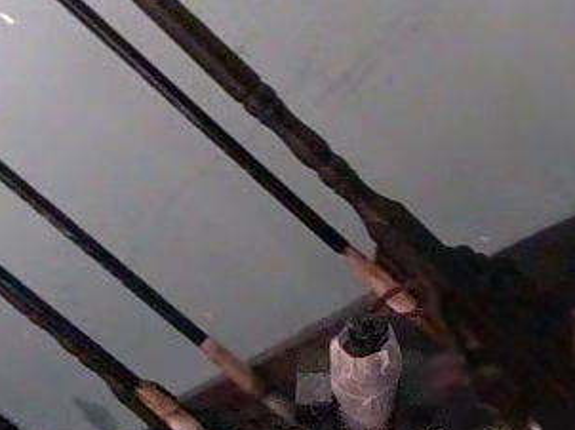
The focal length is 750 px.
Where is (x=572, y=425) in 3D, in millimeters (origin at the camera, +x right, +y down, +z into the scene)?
(117, 86, 312)

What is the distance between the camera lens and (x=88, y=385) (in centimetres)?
91.3

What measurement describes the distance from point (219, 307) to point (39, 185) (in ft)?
0.634

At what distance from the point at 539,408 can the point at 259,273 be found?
1.165ft

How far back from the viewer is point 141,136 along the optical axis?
579 millimetres

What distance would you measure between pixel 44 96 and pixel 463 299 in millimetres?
407

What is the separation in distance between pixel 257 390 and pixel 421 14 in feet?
0.735

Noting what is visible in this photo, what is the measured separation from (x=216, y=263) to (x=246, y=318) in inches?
2.67

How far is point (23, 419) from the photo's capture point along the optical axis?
3.498ft

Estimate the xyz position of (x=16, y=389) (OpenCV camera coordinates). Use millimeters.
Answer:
(-346, 220, 1004)

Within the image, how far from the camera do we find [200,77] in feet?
1.682

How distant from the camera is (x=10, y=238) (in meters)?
0.758

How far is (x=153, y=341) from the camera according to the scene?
786 mm

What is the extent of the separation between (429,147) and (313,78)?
87 millimetres

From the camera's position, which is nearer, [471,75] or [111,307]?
[471,75]

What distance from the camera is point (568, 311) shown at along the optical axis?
356 mm

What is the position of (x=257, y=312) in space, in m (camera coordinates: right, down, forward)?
(-0.025, 0.085, 0.678)

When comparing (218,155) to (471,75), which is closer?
(471,75)

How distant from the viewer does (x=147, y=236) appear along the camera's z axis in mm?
665

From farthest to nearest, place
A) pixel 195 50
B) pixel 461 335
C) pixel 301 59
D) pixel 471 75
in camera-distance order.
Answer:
pixel 301 59
pixel 471 75
pixel 461 335
pixel 195 50

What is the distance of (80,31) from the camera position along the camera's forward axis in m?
0.528

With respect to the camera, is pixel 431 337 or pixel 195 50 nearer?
pixel 195 50

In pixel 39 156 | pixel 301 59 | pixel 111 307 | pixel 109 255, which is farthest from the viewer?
pixel 111 307
